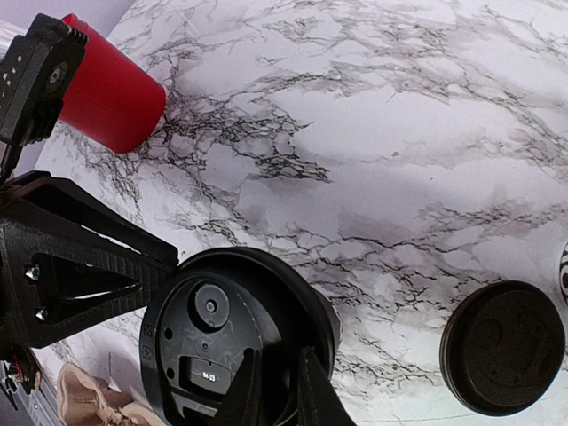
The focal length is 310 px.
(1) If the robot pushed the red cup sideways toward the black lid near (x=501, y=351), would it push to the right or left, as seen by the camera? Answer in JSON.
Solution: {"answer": "right"}
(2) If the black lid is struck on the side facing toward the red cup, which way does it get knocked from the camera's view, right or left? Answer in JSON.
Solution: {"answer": "right"}
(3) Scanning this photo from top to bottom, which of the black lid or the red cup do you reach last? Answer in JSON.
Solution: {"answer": "the black lid"}
